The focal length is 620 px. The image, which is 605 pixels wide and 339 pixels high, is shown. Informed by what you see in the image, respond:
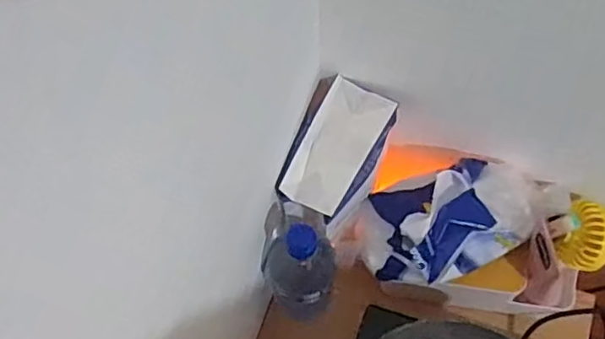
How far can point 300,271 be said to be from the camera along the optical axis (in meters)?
0.68

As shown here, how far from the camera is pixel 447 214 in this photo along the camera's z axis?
67.2 cm

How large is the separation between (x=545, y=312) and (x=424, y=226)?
221 mm

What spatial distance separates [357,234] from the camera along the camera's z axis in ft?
2.42

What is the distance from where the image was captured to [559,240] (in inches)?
28.16

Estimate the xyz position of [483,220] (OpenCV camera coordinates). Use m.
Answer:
(0.199, 0.056, 0.681)

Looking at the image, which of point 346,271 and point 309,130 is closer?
point 309,130

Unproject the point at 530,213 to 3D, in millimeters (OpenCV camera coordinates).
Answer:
(255, 50, 693)

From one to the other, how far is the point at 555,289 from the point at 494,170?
0.17 meters

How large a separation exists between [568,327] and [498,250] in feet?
0.58

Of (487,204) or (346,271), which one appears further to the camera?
(346,271)

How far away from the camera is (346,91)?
26.41 inches

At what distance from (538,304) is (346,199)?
0.29m

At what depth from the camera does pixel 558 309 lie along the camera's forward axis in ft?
2.47

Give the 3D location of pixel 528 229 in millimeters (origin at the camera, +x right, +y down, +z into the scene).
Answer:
(252, 67, 690)

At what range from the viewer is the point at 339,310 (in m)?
0.77

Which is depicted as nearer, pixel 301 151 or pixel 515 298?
pixel 301 151

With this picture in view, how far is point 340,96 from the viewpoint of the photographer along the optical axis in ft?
2.20

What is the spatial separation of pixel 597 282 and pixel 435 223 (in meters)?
0.36

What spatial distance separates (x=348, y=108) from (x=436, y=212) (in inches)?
5.83

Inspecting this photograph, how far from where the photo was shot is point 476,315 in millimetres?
818
